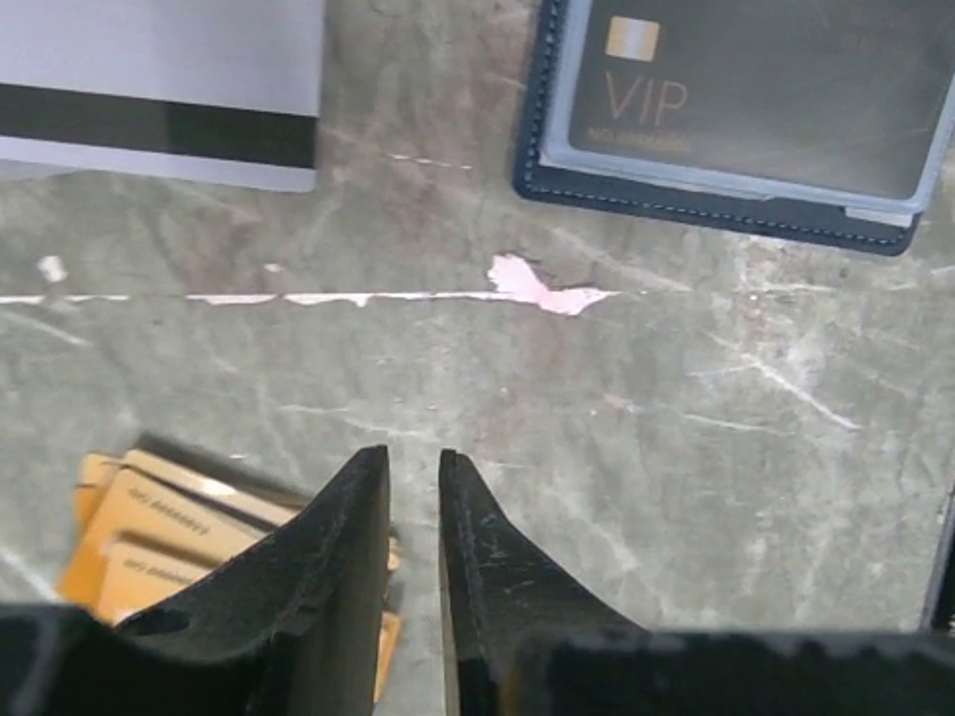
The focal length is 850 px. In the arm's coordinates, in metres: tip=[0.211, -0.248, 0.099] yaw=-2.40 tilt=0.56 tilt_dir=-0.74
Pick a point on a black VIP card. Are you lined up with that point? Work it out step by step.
Black VIP card: at (775, 34)
Where the gripper would land: (446, 331)
Error right in the picture ≈ 0.076 m
Error up in the picture ≈ 0.077 m
Picture right, in the arm's axes = (cos(yaw), sin(yaw)) = (cos(-2.40), sin(-2.40)) = (-0.737, -0.675)
Picture up, in the arm's axes = (-sin(yaw), cos(yaw)) = (0.675, -0.737)
Move = error right * picture right + error up * picture up = 0.076 * (-0.737, -0.675) + 0.077 * (0.675, -0.737) = (-0.004, -0.108) m
Goal = tip + move = (0.211, -0.248) + (-0.004, -0.108) = (0.207, -0.356) m
Distance to move = sqrt((-0.004)^2 + (-0.108)^2) = 0.108 m
Lined up (within 0.02 m)? 0.108 >= 0.02, so no
